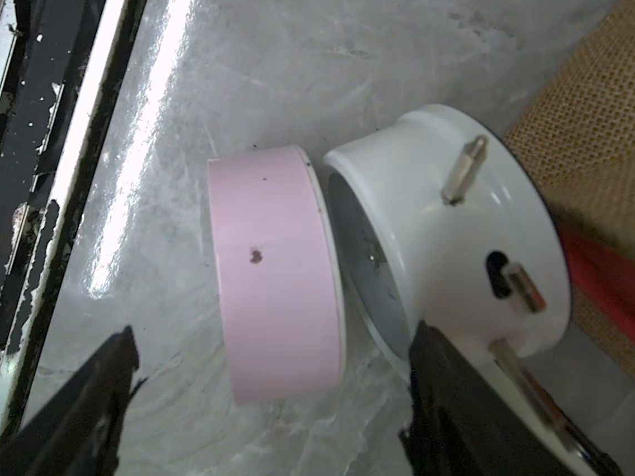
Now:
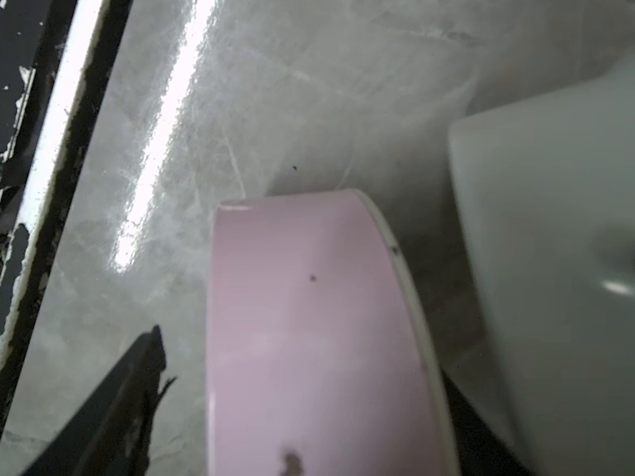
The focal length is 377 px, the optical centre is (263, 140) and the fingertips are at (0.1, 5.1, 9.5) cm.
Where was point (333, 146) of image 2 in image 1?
[280, 129]
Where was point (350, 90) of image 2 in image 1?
[289, 91]
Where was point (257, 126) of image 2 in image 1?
[227, 118]
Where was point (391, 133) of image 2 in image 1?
[318, 118]
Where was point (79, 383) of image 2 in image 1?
[99, 320]
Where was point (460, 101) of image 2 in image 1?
[362, 95]
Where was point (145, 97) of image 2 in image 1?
[146, 101]
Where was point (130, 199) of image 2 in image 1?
[137, 176]
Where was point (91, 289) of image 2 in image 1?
[107, 245]
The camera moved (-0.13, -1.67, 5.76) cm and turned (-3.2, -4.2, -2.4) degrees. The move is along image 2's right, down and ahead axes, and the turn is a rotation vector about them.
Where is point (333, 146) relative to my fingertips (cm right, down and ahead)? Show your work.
In image 1: (280, 129)
Lens distortion: small
Without the rotation = (280, 129) rotated by (3.2, 4.2, 2.4) degrees = (309, 109)
Shift in y = 109 - 146 = -37 px
Pixels from centre = 109 - 140 = -31 px
Depth = (focal length * move down - pixels from centre * move ahead) / shift = (377 * (-1.67) - (-31) * 5.76) / (-37) = (-629.59 - (-178.56)) / (-37) = -451.03 / (-37) = 12.2 cm
Right of the camera = (x - centre x) * depth / focal length = (333 - 263) * 12.2 / 377 = 2.3 cm
Down from the camera = (y - centre y) * depth / focal length = (146 - 140) * 12.2 / 377 = 0.2 cm
From the fingertips = (right, down, depth) - fingertips = (2.3, 0.2, 12.2) - (0.1, 5.1, 9.5) = (2.2, -4.9, 2.7) cm
Between the fingers? no
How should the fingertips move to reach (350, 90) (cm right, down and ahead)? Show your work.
In image 1: (289, 91)
Lens distortion: small
Without the rotation = (289, 91) rotated by (3.2, 4.2, 2.4) degrees = (320, 71)
Shift in x = 320 - 350 = -30 px
Pixels from centre = 320 - 263 = 57 px
Depth = (focal length * move right - pixels from centre * move ahead) / shift = (377 * (-0.13) - 57 * 5.76) / (-30) = (-49.01 - 328.32) / (-30) = -377.33 / (-30) = 12.6 cm
Right of the camera: about 2.9 cm
Down from the camera: about -1.5 cm
From the fingertips = (right, down, depth) - fingertips = (2.9, -1.5, 12.6) - (0.1, 5.1, 9.5) = (2.8, -6.6, 3.1) cm
Between the fingers? no
